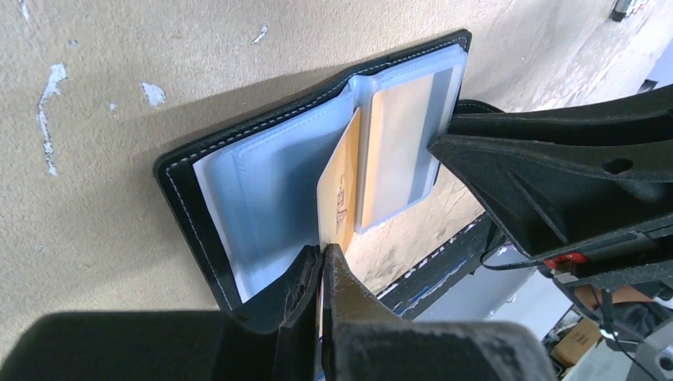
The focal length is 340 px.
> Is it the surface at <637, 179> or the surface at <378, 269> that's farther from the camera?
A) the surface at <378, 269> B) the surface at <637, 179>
A
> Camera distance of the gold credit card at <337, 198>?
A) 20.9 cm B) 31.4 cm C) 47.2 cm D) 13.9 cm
D
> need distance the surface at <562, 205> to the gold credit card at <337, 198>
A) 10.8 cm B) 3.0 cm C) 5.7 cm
A
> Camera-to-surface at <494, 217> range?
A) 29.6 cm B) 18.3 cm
B
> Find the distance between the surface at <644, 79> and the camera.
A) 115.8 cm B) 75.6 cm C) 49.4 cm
C
